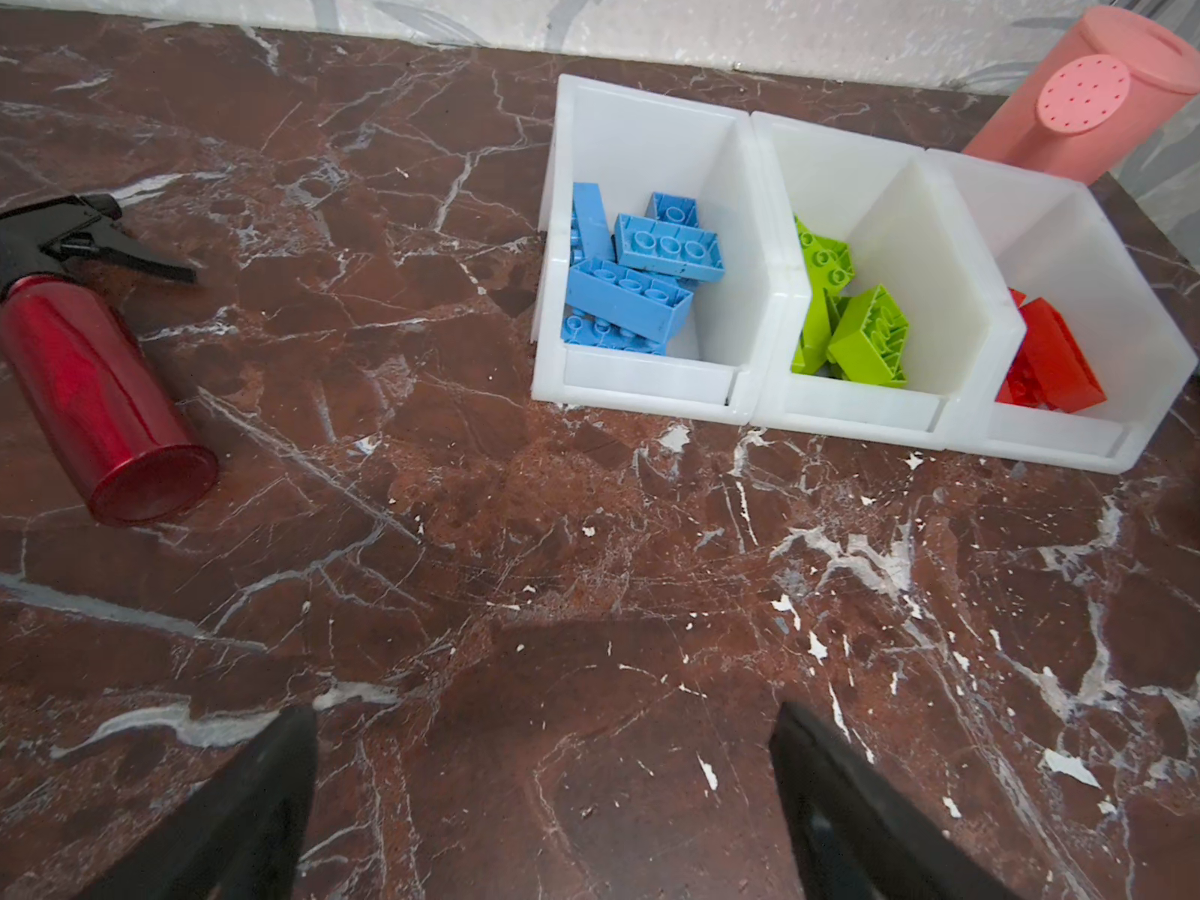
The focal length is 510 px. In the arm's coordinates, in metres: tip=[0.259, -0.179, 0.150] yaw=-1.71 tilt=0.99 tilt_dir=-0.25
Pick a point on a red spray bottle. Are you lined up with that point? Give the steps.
Red spray bottle: at (138, 463)
Where the gripper would land, going straight down: (482, 748)
Error right in the picture ~ -0.144 m
Error up in the picture ~ 0.094 m
Picture right, in the arm's axes = (cos(yaw), sin(yaw)) = (cos(-1.71), sin(-1.71)) = (-0.139, -0.990)
Picture up, in the arm's axes = (-sin(yaw), cos(yaw)) = (0.990, -0.139)
Move = error right * picture right + error up * picture up = -0.144 * (-0.139, -0.990) + 0.094 * (0.990, -0.139) = (0.113, 0.129) m
New position = tip + move = (0.259, -0.179) + (0.113, 0.129) = (0.372, -0.050) m
Length of the move = sqrt(0.113**2 + 0.129**2) = 0.171 m
Lined up (within 0.02 m)? 0.171 >= 0.02, so no
